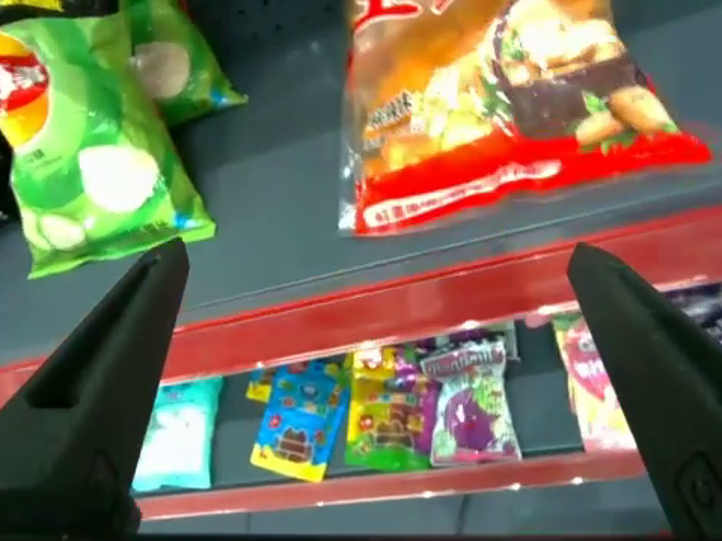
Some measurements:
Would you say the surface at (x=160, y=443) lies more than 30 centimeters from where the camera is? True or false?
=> true
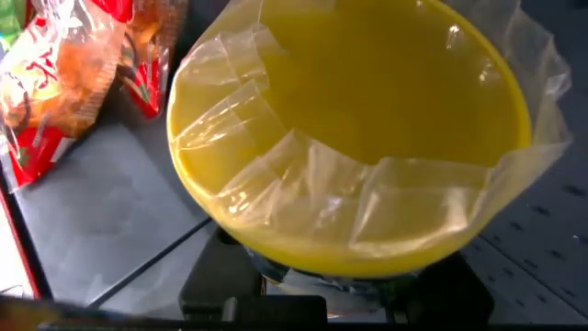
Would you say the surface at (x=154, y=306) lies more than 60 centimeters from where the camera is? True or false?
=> false
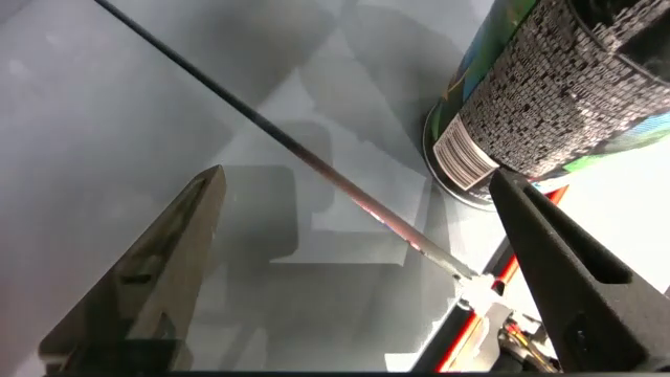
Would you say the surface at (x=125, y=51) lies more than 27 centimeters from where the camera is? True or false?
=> false
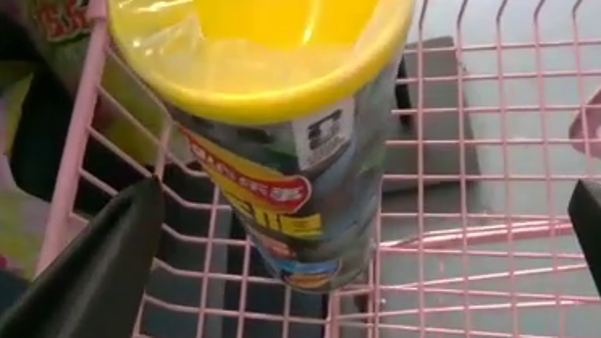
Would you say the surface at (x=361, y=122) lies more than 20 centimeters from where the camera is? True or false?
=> false
